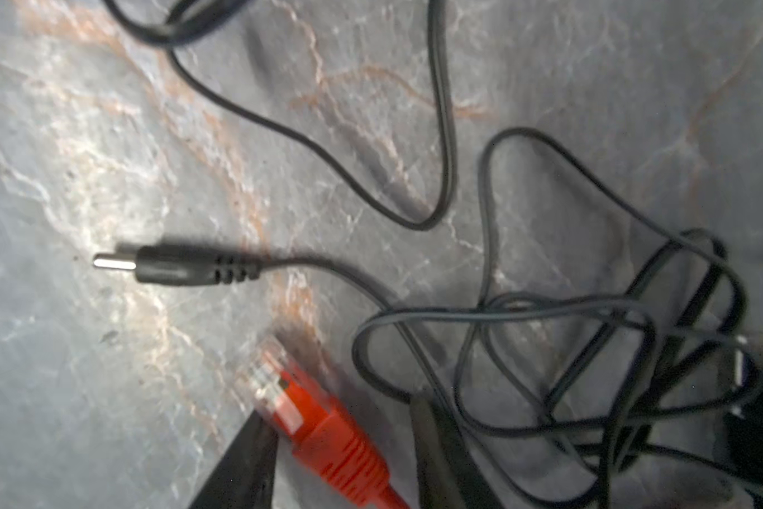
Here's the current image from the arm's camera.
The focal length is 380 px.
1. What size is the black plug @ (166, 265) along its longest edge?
About 1.5 in
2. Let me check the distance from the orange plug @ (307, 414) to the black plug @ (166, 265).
About 1.8 in
